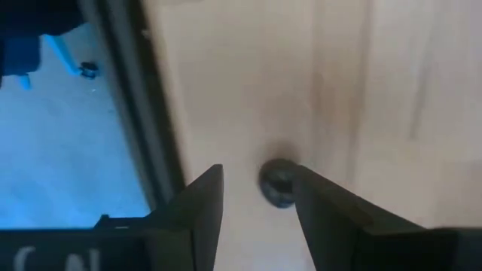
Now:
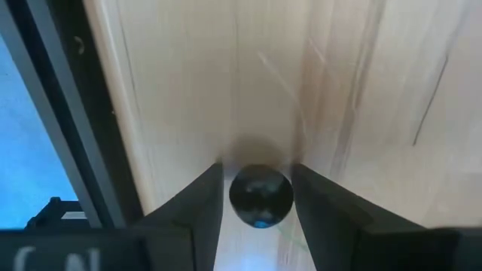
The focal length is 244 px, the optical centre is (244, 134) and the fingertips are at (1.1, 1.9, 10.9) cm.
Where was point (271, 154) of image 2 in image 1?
[294, 152]
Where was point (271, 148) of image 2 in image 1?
[294, 147]
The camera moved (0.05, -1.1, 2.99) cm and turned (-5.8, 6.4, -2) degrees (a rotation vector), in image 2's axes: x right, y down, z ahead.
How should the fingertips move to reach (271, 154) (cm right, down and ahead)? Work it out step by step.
Same point in image 1: (294, 152)
Lens distortion: small
Corrected for the turn = (294, 152) rotated by (5.8, -6.4, 2) degrees = (266, 128)
Disparity in y = 128 - 154 = -26 px
Pixels from centre = 128 - 134 = -6 px
Depth = (focal length * move down - pixels from centre * move ahead) / disparity = (244 * (-1.1) - (-6) * 2.99) / (-26) = (-268.4 - (-17.94)) / (-26) = -250.46 / (-26) = 9.6 cm
Right of the camera = (x - centre x) * depth / focal length = (271 - 244) * 9.6 / 244 = 1.1 cm
Down from the camera = (y - centre y) * depth / focal length = (154 - 134) * 9.6 / 244 = 0.8 cm
Offset = (right, down, depth) - fingertips = (1.1, 0.8, 9.6) - (1.1, 1.9, 10.9) = (0.0, -1.1, -1.3) cm
Would closing now pinch that exact spot? maybe
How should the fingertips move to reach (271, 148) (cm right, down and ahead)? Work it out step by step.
Same point in image 1: (294, 147)
Lens distortion: small
Corrected for the turn = (294, 147) rotated by (5.8, -6.4, 2) degrees = (266, 123)
Disparity in y = 123 - 148 = -25 px
Pixels from centre = 123 - 134 = -11 px
Depth = (focal length * move down - pixels from centre * move ahead) / disparity = (244 * (-1.1) - (-11) * 2.99) / (-25) = (-268.4 - (-32.89)) / (-25) = -235.51 / (-25) = 9.4 cm
Right of the camera = (x - centre x) * depth / focal length = (271 - 244) * 9.4 / 244 = 1.0 cm
Down from the camera = (y - centre y) * depth / focal length = (148 - 134) * 9.4 / 244 = 0.5 cm
Offset = (right, down, depth) - fingertips = (1.0, 0.5, 9.4) - (1.1, 1.9, 10.9) = (-0.1, -1.4, -1.5) cm
Would closing now pinch that exact spot? maybe
